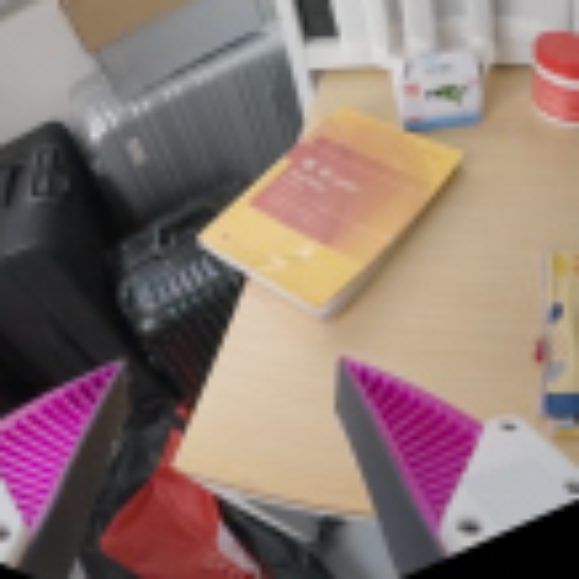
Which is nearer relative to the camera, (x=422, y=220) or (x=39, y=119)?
(x=422, y=220)

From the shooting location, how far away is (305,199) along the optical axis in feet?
1.473

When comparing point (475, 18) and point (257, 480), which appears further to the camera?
point (475, 18)

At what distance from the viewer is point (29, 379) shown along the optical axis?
805 mm

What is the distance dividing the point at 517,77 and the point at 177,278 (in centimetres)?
60.1

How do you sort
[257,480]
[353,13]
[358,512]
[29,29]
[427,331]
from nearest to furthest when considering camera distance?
[358,512]
[257,480]
[427,331]
[353,13]
[29,29]

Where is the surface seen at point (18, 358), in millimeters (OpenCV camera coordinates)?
(-489, 151, 755)

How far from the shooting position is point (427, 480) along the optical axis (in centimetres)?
9.5

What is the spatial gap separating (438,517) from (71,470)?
0.080 meters

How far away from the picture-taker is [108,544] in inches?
33.78

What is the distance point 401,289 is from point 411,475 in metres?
0.308

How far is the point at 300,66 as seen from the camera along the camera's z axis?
2.031 feet

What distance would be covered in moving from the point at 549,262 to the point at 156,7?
0.694 m

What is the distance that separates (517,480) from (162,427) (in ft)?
3.223

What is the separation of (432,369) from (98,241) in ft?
2.173

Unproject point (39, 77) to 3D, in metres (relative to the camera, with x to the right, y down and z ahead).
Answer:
(-0.526, -0.435, 0.805)

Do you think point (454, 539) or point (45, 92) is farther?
point (45, 92)

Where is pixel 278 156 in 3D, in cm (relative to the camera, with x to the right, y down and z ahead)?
(-1.9, -27.6, 94.6)

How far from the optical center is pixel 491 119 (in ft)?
1.632

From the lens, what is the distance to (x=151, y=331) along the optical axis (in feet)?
2.357

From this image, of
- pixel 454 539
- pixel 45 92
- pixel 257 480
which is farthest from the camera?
pixel 45 92

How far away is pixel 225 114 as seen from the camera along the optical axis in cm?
82.1

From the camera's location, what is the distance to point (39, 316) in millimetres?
695
